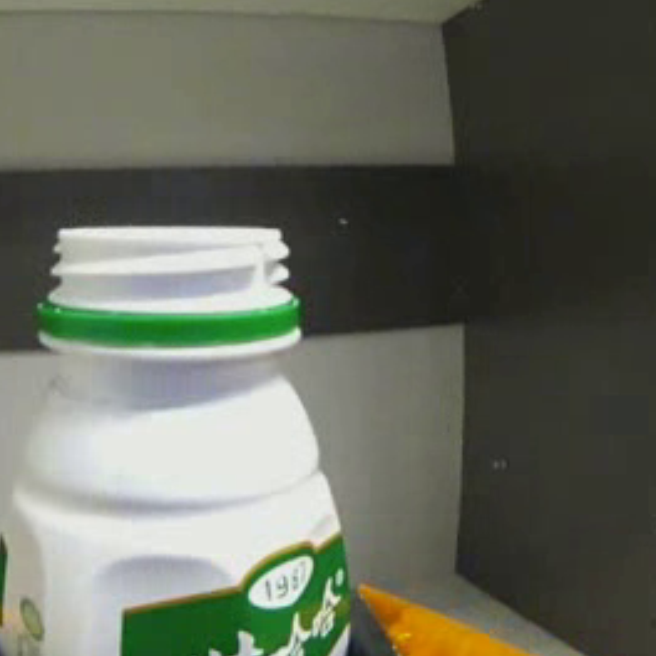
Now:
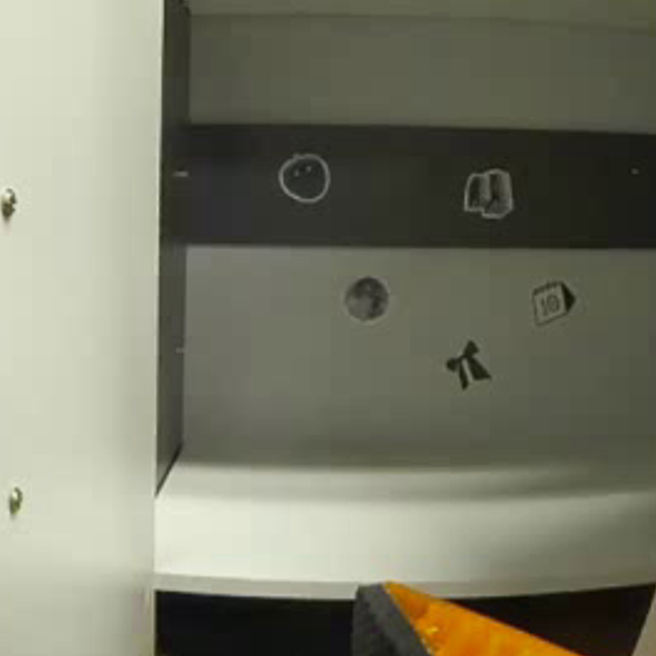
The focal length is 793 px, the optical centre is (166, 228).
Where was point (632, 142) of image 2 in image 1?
[351, 178]
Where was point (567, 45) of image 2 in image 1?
[240, 31]
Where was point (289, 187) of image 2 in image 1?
out of view
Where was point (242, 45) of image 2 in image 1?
out of view
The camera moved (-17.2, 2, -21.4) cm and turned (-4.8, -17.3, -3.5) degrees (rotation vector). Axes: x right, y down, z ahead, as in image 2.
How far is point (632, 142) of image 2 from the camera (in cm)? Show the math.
Match in image 1: (351, 178)
Lens distortion: too large to triangulate
Depth ≈ 62.5 cm
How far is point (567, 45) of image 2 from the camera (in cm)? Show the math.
Match in image 1: (240, 31)
Lens distortion: too large to triangulate
Depth ≈ 63.8 cm
